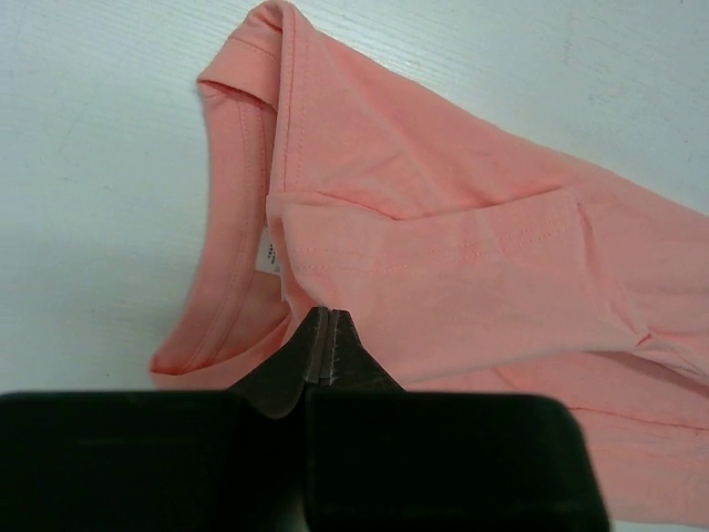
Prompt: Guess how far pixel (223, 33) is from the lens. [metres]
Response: About 0.212 m.

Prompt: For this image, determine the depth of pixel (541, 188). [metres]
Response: About 0.256 m.

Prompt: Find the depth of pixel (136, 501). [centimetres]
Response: About 3.0 cm.

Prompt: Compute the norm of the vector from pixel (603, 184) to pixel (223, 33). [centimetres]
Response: About 23.3 cm.

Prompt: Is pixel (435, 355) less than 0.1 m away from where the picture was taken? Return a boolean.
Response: False

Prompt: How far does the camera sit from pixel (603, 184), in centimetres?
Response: About 26.4 cm.

